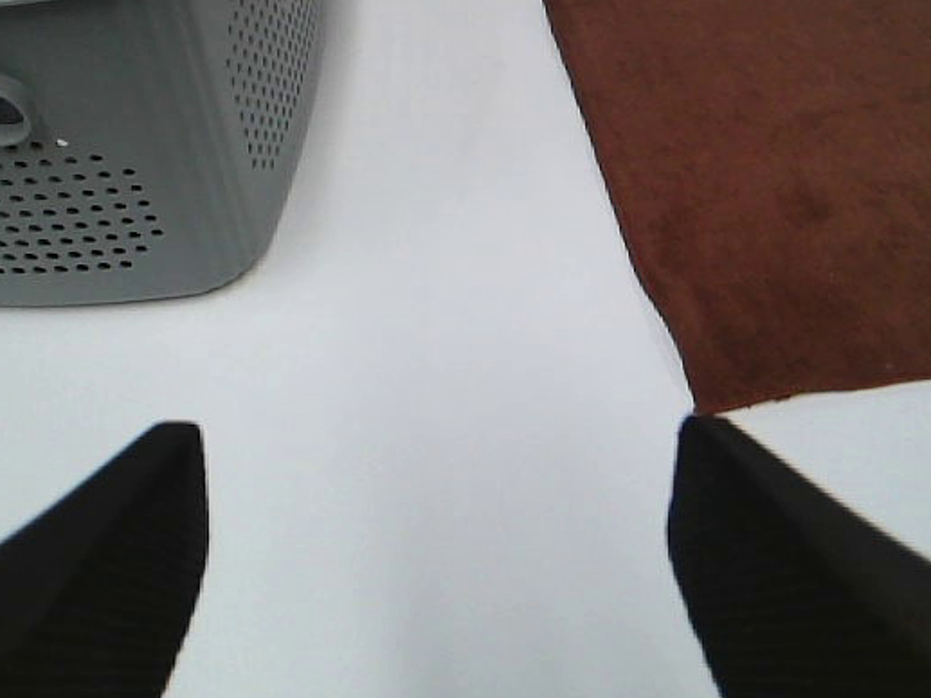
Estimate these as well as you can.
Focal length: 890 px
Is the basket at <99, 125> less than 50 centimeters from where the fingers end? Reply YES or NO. YES
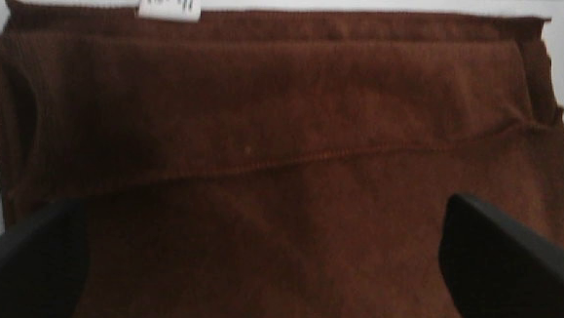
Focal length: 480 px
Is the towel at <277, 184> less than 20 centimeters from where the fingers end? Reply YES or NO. YES
